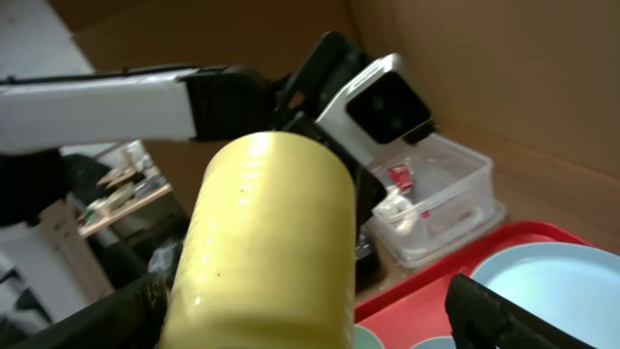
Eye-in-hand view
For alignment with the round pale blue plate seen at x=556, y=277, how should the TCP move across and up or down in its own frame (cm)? Right: 29.4 centimeters and down: 19.4 centimeters
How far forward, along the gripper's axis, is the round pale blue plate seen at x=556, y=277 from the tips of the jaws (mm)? Roughly 215 millimeters
